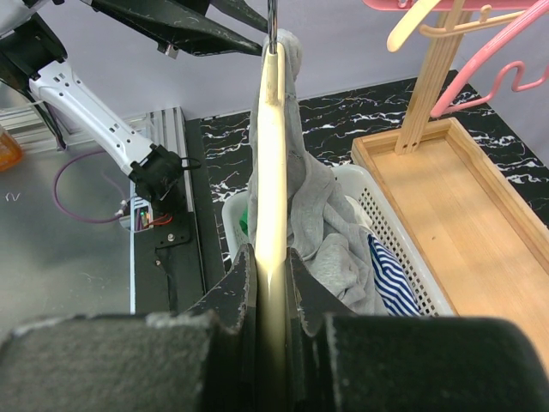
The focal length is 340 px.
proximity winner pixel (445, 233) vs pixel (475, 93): pixel (445, 233)
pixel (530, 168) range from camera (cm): 70.4
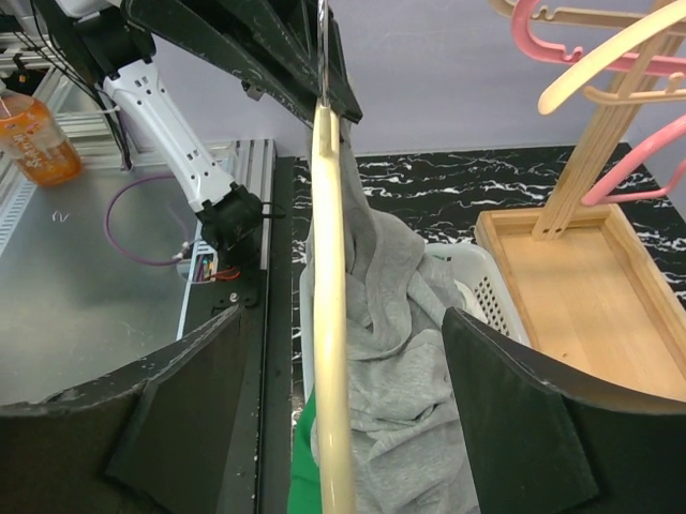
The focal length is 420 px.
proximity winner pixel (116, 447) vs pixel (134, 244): pixel (116, 447)
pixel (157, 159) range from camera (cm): 85.9
